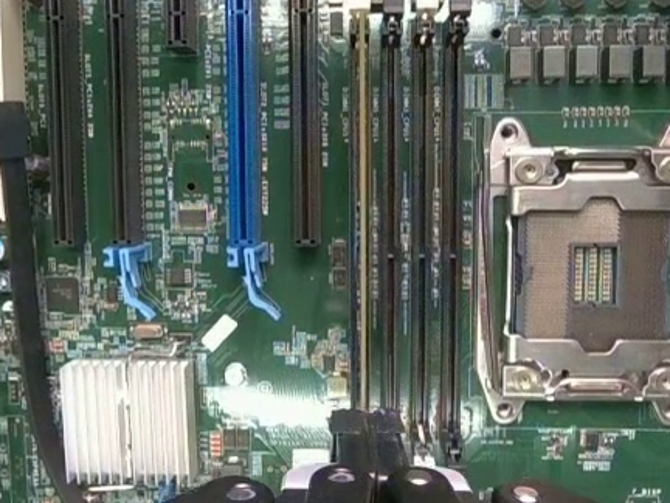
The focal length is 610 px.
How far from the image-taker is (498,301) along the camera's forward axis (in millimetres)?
207

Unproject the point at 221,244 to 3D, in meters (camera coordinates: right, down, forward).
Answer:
(-0.039, -0.002, 0.210)

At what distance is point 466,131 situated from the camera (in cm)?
20.2

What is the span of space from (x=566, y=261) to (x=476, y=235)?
31 mm

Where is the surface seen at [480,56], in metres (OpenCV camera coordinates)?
(0.048, -0.064, 0.199)

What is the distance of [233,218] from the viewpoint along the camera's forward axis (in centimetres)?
19.9

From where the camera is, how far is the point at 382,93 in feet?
0.66

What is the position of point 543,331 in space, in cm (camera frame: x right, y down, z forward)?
(6.9, 2.7, 20.6)

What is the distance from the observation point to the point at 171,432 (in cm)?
20.9

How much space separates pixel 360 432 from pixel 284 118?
111 mm

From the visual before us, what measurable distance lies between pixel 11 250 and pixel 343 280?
11.0 cm

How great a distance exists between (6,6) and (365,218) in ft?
0.45

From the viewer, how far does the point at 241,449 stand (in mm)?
217

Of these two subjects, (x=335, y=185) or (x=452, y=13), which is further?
(x=335, y=185)

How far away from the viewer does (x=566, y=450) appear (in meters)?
0.21

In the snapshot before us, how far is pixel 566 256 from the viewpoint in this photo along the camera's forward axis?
20.3 cm

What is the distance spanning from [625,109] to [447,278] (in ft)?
0.26

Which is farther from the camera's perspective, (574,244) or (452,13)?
(574,244)

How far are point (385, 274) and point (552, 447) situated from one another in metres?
0.08

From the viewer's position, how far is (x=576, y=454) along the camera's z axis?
0.699 ft
